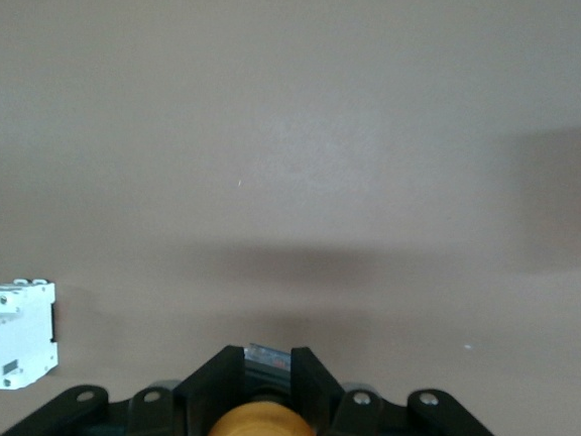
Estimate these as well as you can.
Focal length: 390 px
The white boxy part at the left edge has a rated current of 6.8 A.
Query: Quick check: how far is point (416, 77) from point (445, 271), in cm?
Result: The distance of point (416, 77) from point (445, 271) is about 15.8 cm.
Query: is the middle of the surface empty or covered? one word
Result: Empty
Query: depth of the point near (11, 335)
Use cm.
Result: The point near (11, 335) has a depth from the camera of 29.2 cm.
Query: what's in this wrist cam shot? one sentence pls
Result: A mostly bare greyish-beige surface with a white boxy part cut off at the left edge, and a black gripper with a rounded orange-yellow piece at the bottom.
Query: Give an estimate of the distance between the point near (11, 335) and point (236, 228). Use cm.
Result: The segment joining the point near (11, 335) and point (236, 228) has a length of 18.6 cm.
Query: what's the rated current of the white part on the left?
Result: It's rated at 6.8 A.
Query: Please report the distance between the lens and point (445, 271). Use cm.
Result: The scene depth at point (445, 271) is 31.4 cm.
